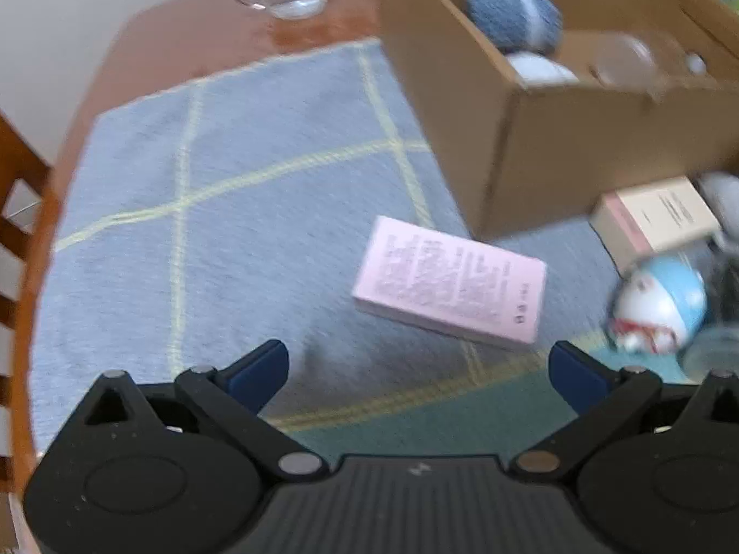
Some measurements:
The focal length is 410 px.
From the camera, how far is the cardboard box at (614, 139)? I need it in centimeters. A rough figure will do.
16 centimeters
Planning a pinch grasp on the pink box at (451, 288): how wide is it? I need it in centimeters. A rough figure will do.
4 centimeters
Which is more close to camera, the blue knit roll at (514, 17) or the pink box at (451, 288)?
the pink box
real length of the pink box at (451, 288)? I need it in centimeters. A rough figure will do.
8 centimeters
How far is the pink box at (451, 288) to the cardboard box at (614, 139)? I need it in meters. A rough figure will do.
0.10 meters
